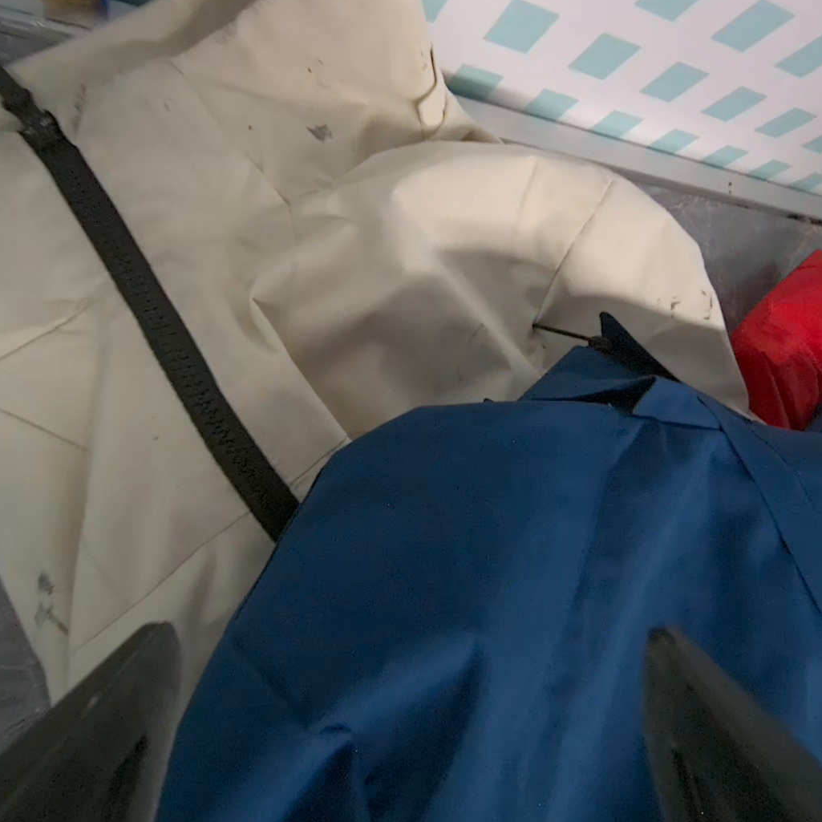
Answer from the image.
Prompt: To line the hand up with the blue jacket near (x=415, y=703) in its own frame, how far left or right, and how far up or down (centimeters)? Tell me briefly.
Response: You'd move 0.1 cm right and 3.0 cm down.

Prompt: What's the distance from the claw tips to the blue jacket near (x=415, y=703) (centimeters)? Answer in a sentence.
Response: From the end effector fingertips to the blue jacket near (x=415, y=703) it is 3.2 cm.

